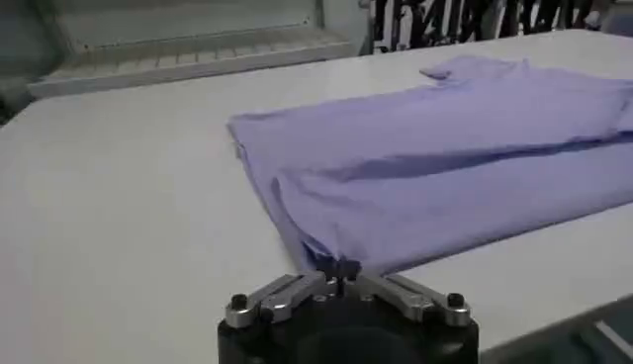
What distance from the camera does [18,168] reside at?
361 millimetres

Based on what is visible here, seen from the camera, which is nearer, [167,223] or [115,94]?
[167,223]

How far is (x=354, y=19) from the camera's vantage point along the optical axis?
134.7 centimetres

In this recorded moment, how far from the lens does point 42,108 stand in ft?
1.708

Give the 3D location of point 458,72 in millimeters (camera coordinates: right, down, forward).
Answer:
(241, -195, 556)

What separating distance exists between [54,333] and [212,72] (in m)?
0.879

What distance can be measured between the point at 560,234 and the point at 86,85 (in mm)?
1074

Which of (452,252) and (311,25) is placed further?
(311,25)

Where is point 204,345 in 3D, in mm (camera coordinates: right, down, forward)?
(-65, 91, 186)

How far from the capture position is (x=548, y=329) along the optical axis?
192mm

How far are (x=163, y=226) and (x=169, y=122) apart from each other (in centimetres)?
22.7

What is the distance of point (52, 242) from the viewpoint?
260 millimetres

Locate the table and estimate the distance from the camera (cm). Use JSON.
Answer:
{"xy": [119, 218], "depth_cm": 28.2}

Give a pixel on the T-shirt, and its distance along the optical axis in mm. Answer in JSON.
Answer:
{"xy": [455, 148], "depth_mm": 339}

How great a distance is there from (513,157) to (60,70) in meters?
1.186

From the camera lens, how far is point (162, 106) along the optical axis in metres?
0.499

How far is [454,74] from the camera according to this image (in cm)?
55.0

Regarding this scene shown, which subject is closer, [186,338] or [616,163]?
[186,338]

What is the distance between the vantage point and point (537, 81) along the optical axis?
0.503 metres
